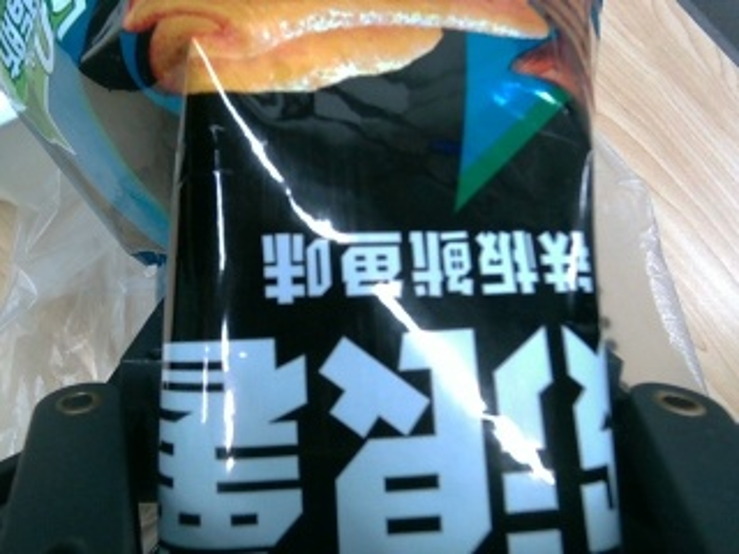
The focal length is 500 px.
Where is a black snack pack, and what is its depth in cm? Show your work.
Location: (389, 402)
Opposite edges: (172, 290), (595, 275)
Span in pixels = √((595 - 172)² + (290 - 275)²) = 423 px
True span ≈ 5.3 cm
Distance from the camera = focal length × true span / span in pixels = 500 × 5.3 / 423 = 6.3 cm
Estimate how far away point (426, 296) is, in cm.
6.1
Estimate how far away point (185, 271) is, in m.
0.06
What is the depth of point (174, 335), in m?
0.06
